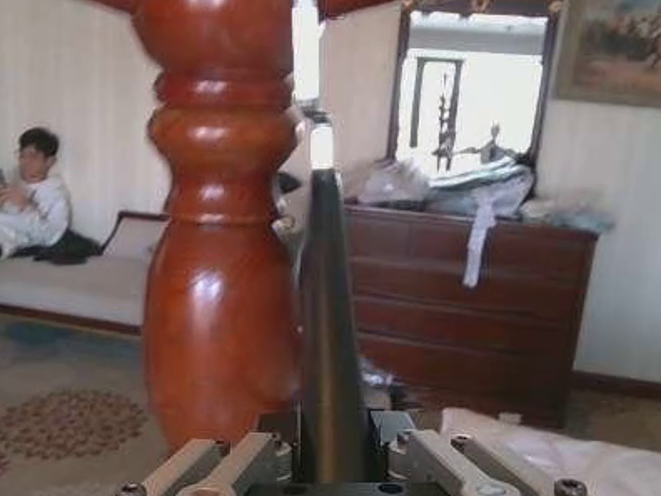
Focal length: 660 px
Could you check which is nearer to the camera, the surface at (121,246) or the red-brown coat stand at (216,284)?

the red-brown coat stand at (216,284)

Need to know if the surface at (565,201) is further from the camera than the surface at (172,256).

yes

5 m: is the surface at (591,304) farther than that from the camera?

no

please estimate depth for the surface at (626,136)

3.14 m

